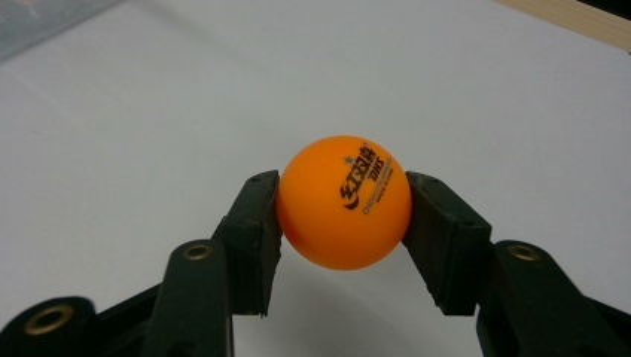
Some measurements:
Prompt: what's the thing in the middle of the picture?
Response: it's an orange ping-pong ball with dark printing on it.

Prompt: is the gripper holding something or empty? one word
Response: holding

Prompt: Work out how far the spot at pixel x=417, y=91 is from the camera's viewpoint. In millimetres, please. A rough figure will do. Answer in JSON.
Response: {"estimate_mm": 212}

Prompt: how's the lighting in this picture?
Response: a bit dim and soft

